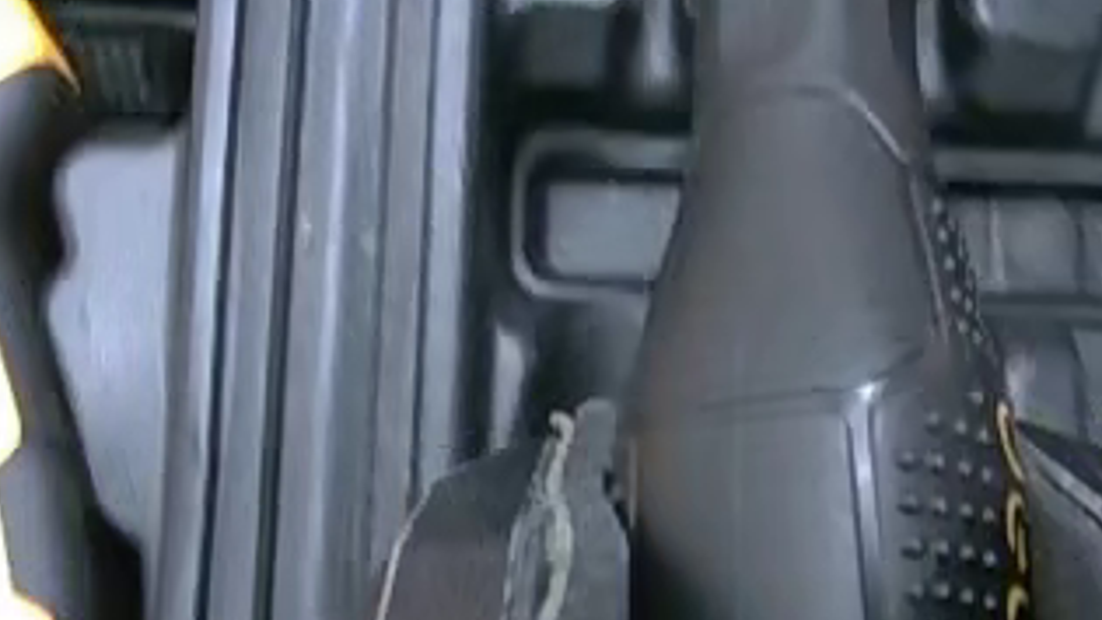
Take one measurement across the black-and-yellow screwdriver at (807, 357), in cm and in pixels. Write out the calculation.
Actual span ≈ 2.4 cm
Endpoints: (635, 362), (998, 352)
Span in pixels = √((998 - 635)² + (362 - 352)²) = 363 px
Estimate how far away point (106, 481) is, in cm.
12.2
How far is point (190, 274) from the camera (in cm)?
12.1
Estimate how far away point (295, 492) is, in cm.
11.8
